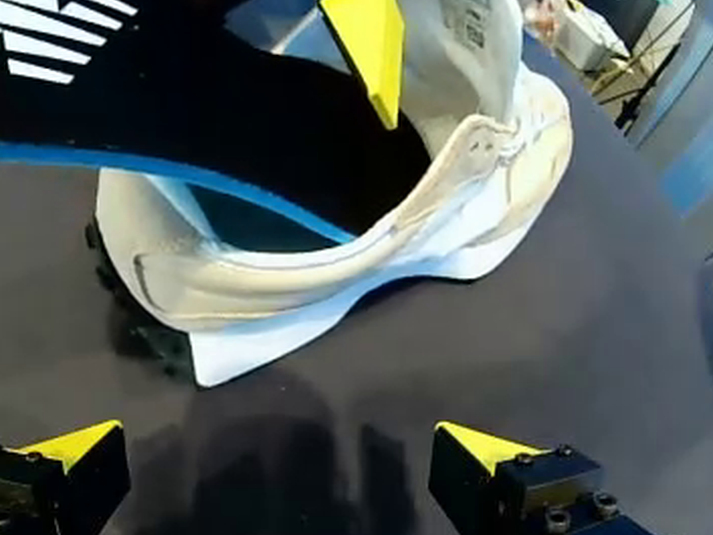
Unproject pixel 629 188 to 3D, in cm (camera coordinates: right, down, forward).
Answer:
(24.1, -6.6, 31.3)

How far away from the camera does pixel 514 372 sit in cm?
21.8

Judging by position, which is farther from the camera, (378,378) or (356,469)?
(378,378)

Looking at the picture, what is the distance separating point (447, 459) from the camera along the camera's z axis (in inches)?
3.92

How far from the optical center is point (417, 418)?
198 mm

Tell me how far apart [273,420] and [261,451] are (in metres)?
0.015

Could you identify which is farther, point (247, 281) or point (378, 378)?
point (378, 378)

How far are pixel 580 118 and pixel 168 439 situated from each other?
405 millimetres

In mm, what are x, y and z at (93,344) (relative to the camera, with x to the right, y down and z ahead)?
(-129, 39, 181)

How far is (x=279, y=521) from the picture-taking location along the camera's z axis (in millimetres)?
164

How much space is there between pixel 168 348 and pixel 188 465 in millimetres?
57

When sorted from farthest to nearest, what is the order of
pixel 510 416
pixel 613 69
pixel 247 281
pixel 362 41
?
pixel 613 69 > pixel 510 416 > pixel 247 281 > pixel 362 41

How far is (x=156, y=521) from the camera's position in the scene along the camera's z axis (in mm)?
152

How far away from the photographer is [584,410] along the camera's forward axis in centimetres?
21.6

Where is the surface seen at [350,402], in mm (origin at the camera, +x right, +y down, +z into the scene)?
(-2, 64, 196)

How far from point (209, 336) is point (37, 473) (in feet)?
0.369

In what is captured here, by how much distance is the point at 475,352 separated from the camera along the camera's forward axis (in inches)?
8.64

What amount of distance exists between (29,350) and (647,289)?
0.401 meters

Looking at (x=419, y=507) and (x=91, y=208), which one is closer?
(x=419, y=507)

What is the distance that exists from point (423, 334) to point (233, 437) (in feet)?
0.352

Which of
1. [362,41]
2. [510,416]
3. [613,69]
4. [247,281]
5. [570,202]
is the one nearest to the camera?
[362,41]

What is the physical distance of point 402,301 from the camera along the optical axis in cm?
22.5

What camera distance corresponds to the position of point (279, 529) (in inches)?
6.41
